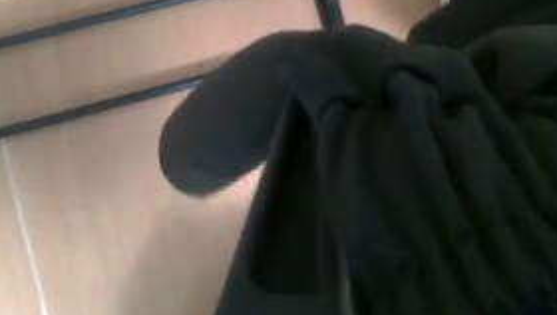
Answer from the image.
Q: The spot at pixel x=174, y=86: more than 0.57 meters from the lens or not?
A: yes
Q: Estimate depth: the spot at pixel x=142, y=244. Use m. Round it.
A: 1.2
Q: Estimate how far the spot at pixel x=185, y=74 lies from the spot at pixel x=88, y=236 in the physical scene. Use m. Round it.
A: 0.3
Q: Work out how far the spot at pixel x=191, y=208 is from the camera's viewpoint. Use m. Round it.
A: 1.2
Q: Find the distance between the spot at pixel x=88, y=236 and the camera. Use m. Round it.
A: 1.2
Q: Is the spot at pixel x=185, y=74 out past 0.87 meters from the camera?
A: yes
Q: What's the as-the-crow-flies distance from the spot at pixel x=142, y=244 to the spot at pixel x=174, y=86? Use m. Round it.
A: 0.3
